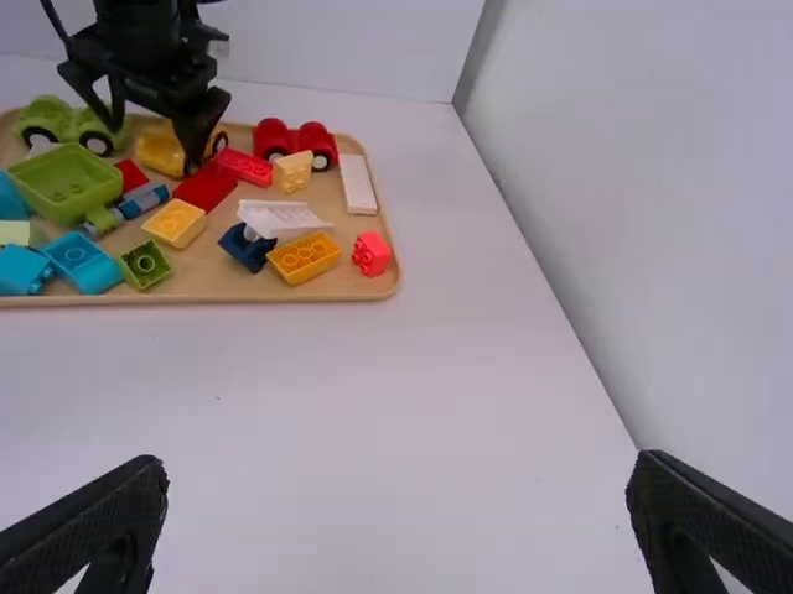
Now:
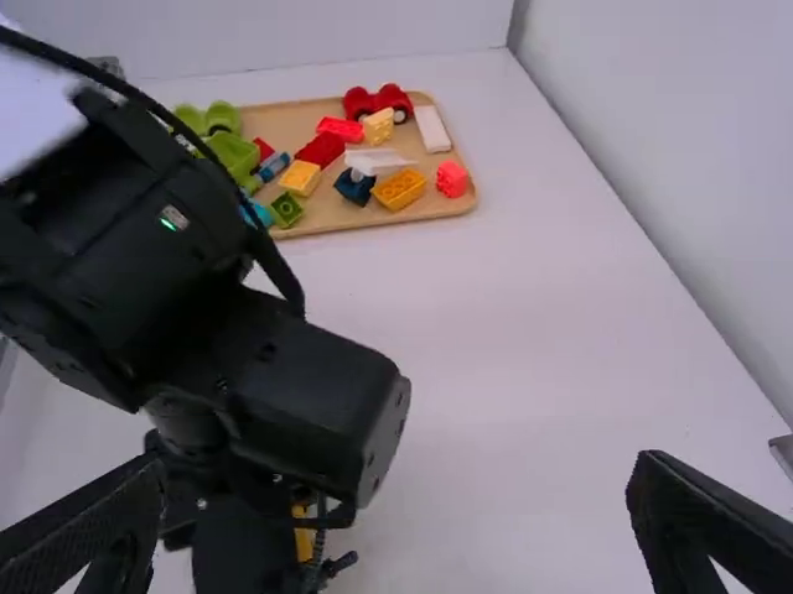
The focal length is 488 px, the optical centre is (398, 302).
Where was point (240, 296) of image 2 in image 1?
moved
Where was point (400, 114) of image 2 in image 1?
[322, 160]
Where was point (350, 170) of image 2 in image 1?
[243, 225]
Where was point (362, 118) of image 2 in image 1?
[273, 157]
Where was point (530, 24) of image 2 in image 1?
[480, 87]
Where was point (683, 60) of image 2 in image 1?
[648, 167]
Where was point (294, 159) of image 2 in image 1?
[173, 196]
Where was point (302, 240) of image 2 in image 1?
[162, 310]
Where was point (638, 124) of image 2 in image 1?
[588, 224]
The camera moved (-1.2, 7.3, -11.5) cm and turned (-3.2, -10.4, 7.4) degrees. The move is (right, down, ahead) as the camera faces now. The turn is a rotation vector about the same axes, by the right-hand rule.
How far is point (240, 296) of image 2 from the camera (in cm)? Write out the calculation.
In image 1: it moved, so can't triangulate
Depth: about 18.9 cm
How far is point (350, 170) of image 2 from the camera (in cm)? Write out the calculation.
In image 1: (243, 225)
Lens distortion: small
With the camera's turn undone = (243, 225) rotated by (3.2, 10.4, -7.4) degrees = (325, 215)
Disparity in y = 215 - 170 = 45 px
Pixels from centre = 215 - 302 = -87 px
Depth = (focal length * move down - pixels from centre * move ahead) / disparity = (488 * 7.3 - (-87) * (-11.5)) / 45 = (3562.4 - 1000.5) / 45 = 2561.9 / 45 = 56.9 cm
